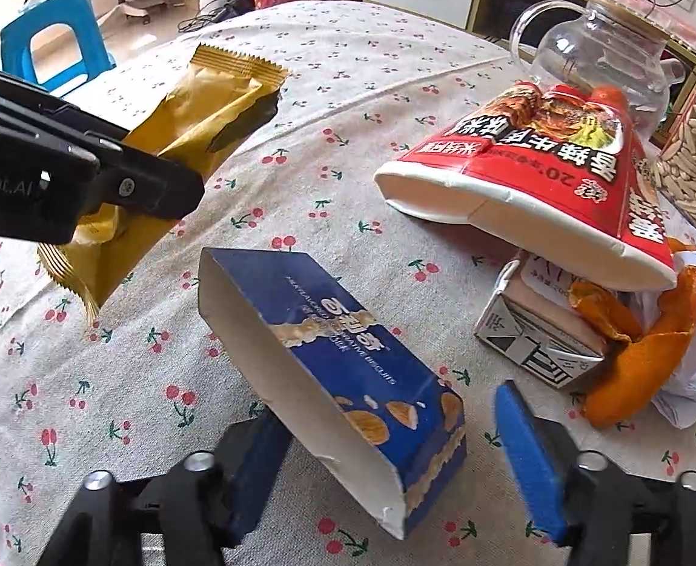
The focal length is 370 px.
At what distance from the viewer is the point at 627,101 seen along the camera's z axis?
0.221 m

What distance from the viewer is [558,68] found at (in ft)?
0.810

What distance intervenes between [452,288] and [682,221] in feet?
0.758

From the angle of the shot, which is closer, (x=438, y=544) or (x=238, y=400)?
(x=438, y=544)

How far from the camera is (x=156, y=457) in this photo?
0.120 metres

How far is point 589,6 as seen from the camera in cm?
20.2

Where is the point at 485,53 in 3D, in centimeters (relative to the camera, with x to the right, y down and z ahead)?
(14.3, -25.9, 33.8)

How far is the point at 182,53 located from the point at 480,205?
0.404 metres

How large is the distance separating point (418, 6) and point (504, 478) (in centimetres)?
109.4

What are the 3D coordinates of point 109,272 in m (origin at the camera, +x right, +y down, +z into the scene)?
(-0.079, -0.004, 0.104)

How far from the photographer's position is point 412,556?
10.2 cm

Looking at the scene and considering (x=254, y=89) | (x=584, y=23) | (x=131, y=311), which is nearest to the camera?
(x=254, y=89)

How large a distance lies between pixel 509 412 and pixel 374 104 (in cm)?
23.2

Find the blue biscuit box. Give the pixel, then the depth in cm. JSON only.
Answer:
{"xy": [338, 379], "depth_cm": 9.5}

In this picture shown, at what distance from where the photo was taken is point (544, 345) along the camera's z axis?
128mm

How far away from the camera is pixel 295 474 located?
12.1 centimetres

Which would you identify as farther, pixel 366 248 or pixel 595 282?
pixel 366 248

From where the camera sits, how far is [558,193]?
0.112 m
